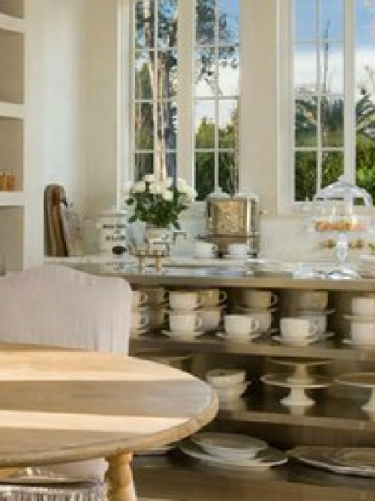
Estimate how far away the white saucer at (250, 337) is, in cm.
389.8
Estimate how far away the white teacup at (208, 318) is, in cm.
402.3
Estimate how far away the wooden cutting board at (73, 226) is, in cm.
660.4
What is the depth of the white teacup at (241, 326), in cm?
388.5
